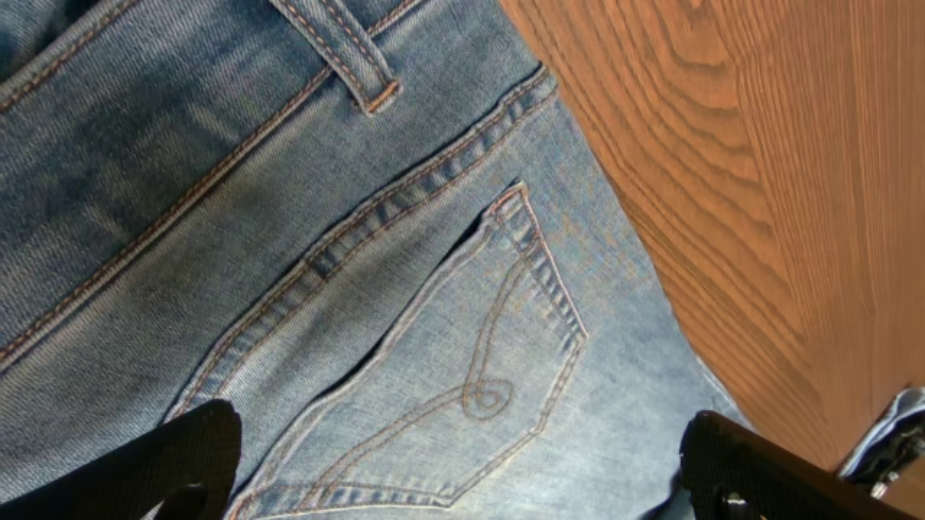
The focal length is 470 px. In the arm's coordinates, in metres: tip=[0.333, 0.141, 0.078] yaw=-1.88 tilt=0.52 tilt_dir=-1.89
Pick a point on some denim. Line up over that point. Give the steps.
Denim: at (323, 246)
Going straight down, the gripper lands at: (338, 262)
Error right in the picture ≈ -0.005 m
Error up in the picture ≈ 0.007 m
Picture right, in the arm's axes = (cos(yaw), sin(yaw)) = (cos(-1.88), sin(-1.88)) = (-0.304, -0.953)
Picture up, in the arm's axes = (-sin(yaw), cos(yaw)) = (0.953, -0.304)
Move = error right · picture right + error up · picture up = -0.005 · (-0.304, -0.953) + 0.007 · (0.953, -0.304) = (0.008, 0.003) m
New position = tip + move = (0.333, 0.141) + (0.008, 0.003) = (0.341, 0.144) m
Length of the move = √(0.008² + 0.003²) = 0.009 m
Lined up before moving (within 0.02 m)? 0.009 < 0.02, so yes
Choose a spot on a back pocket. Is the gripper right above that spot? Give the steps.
Back pocket: at (444, 403)
Going straight down, the gripper lands at: (338, 262)
Error right in the picture ≈ 0.040 m
Error up in the picture ≈ -0.084 m
Picture right, in the arm's axes = (cos(yaw), sin(yaw)) = (cos(-1.88), sin(-1.88)) = (-0.304, -0.953)
Picture up, in the arm's axes = (-sin(yaw), cos(yaw)) = (0.953, -0.304)
Move = error right · picture right + error up · picture up = 0.040 · (-0.304, -0.953) + (-0.084) · (0.953, -0.304) = (-0.092, -0.013) m
New position = tip + move = (0.333, 0.141) + (-0.092, -0.013) = (0.241, 0.128) m
Length of the move = √((-0.092)² + (-0.013)²) = 0.093 m
Lined up (within 0.02 m)? 0.093 ≥ 0.02, so no
